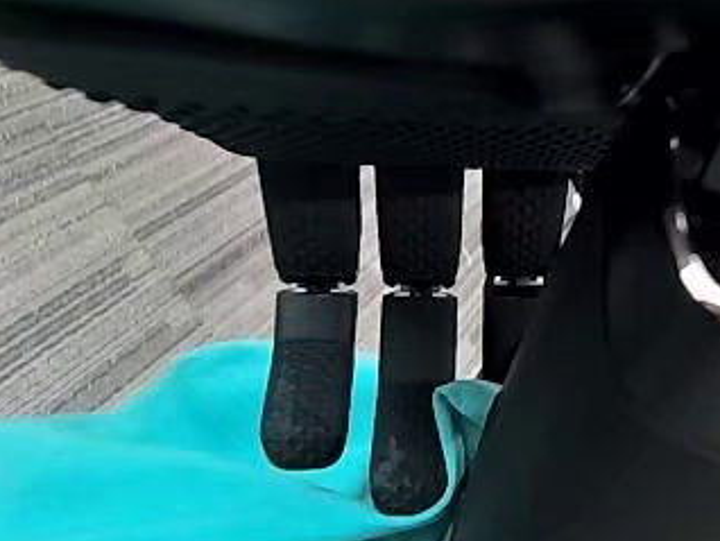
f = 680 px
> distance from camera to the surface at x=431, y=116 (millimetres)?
The camera sees the surface at x=431, y=116 at a depth of 84 millimetres.
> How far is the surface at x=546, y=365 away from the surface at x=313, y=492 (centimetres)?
The real-world distance between the surface at x=546, y=365 and the surface at x=313, y=492 is approximately 8.8 centimetres.
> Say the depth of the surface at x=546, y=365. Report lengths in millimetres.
The distance between the lens and the surface at x=546, y=365 is 70 millimetres.
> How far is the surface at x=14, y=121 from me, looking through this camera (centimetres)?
The range from the camera to the surface at x=14, y=121 is 73.9 centimetres.
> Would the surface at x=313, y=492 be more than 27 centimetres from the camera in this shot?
nope
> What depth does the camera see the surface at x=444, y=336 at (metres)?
The surface at x=444, y=336 sits 0.147 metres from the camera.
